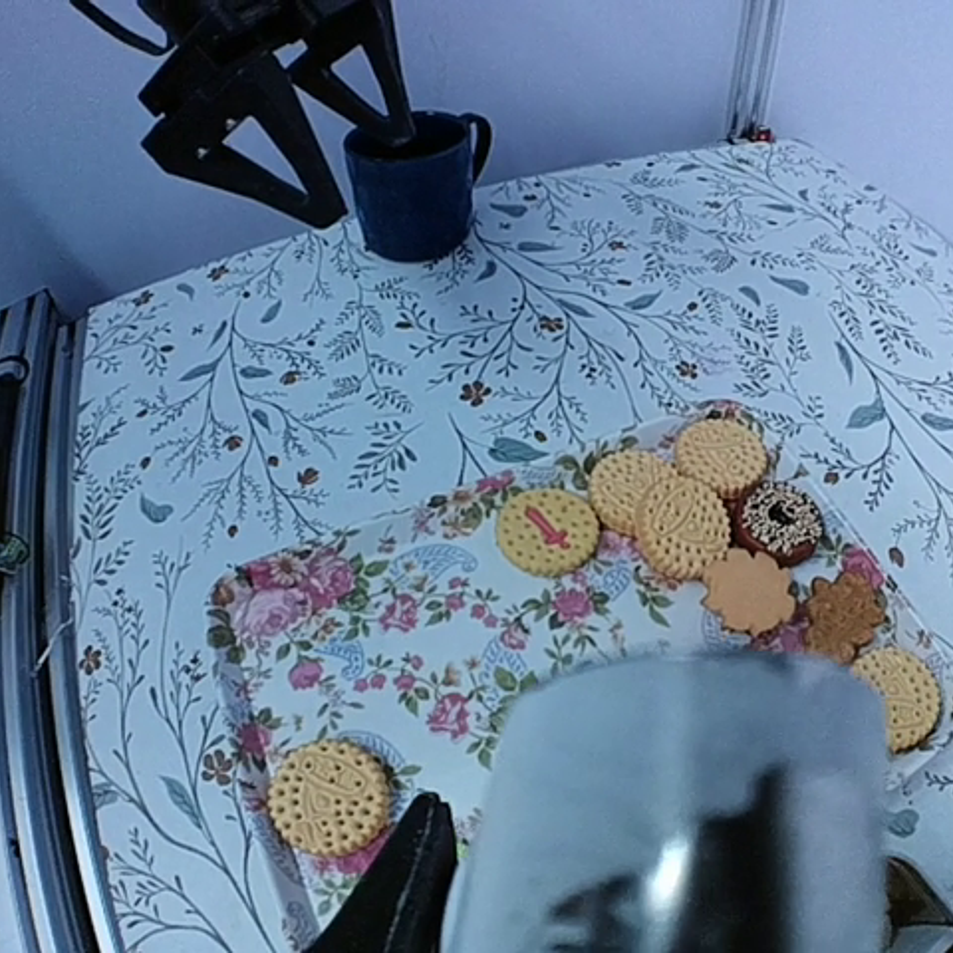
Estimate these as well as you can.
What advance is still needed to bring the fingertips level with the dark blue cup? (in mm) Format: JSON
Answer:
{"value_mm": 389}
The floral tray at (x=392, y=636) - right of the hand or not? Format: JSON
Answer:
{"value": false}
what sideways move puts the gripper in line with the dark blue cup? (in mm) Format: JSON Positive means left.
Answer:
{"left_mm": 81}
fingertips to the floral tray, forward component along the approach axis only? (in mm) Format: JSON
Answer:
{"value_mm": 166}
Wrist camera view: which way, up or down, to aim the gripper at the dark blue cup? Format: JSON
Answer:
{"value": "up"}
